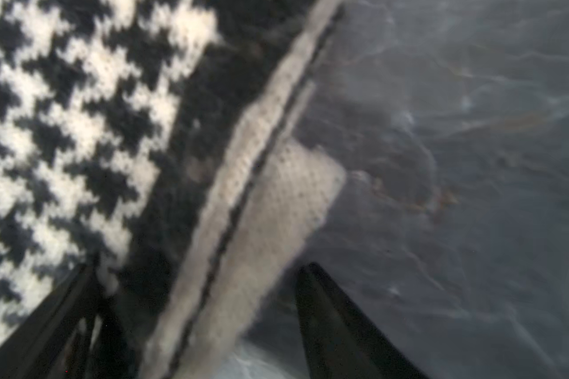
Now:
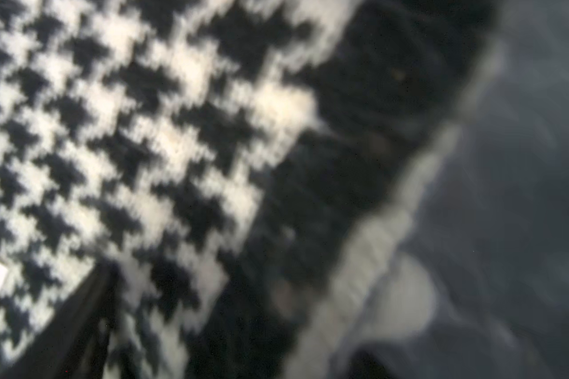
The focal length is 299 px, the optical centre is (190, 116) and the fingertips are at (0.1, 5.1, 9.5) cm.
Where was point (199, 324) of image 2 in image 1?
[139, 209]
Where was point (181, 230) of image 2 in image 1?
[114, 140]
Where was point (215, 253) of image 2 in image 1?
[147, 154]
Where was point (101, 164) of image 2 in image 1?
[36, 85]
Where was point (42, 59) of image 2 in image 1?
out of view
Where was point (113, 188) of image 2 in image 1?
[46, 107]
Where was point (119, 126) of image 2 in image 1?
[53, 48]
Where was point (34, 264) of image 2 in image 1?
out of view
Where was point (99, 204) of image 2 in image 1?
[32, 124]
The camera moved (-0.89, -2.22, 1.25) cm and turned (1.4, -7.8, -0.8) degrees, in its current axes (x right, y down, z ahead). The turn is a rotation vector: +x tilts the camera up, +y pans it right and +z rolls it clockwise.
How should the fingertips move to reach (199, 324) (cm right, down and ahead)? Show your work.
Same point in image 1: (139, 209)
Lens distortion: small
Corrected for the turn = (139, 209) rotated by (-1.4, 7.8, 0.8) degrees = (179, 215)
Shift in y = 215 - 324 = -109 px
Pixels from centre = 215 - 116 = 99 px
Depth = (focal length × move down - pixels from centre × move ahead) / shift = (299 × (-2.22) - 99 × 1.25) / (-109) = (-663.78 - 123.75) / (-109) = -787.53 / (-109) = 7.2 cm
Right of the camera ≈ 0.2 cm
Down from the camera ≈ 4.7 cm
From the fingertips = (right, down, depth) - fingertips = (0.2, 4.7, 7.2) - (0.1, 5.1, 9.5) = (0.1, -0.4, -2.3) cm
Would the fingertips close on that exact spot? maybe
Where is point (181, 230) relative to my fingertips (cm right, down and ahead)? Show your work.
Same point in image 1: (114, 140)
Lens distortion: small
Corrected for the turn = (114, 140) rotated by (-1.4, 7.8, 0.8) degrees = (156, 146)
Shift in y = 146 - 230 = -84 px
Pixels from centre = 146 - 116 = 30 px
Depth = (focal length × move down - pixels from centre × move ahead) / shift = (299 × (-2.22) - 30 × 1.25) / (-84) = (-663.78 - 37.5) / (-84) = -701.28 / (-84) = 8.3 cm
Right of the camera ≈ -0.3 cm
Down from the camera ≈ 3.0 cm
From the fingertips = (right, down, depth) - fingertips = (-0.3, 3.0, 8.3) - (0.1, 5.1, 9.5) = (-0.4, -2.1, -1.2) cm
Would the fingertips close on that exact spot? no
